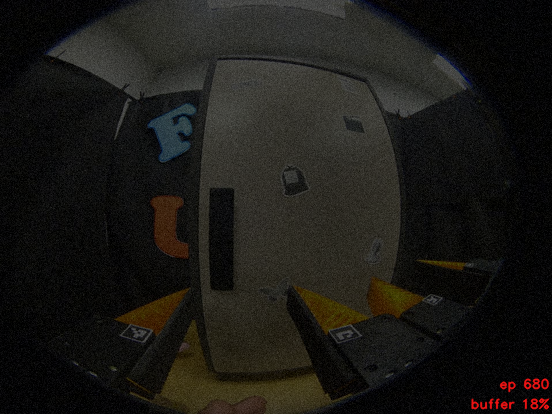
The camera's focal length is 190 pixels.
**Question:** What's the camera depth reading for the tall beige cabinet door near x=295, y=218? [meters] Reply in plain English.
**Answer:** It's about 0.236m away.

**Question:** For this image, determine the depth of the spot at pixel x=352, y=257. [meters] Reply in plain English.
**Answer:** 0.242m.

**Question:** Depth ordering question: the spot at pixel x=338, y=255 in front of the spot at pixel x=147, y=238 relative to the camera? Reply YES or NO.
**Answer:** YES

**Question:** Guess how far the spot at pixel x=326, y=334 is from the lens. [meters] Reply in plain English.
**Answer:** That's 0.073m.

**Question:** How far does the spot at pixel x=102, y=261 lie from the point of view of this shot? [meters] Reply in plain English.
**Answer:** 0.532m, roughly.

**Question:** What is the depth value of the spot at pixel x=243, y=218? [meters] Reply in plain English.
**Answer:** I'd say 0.229m.

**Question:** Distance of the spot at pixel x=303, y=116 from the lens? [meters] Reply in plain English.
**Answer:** About 0.248m from the camera.

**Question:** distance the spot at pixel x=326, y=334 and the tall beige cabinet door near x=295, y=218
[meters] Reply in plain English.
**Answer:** 0.173m

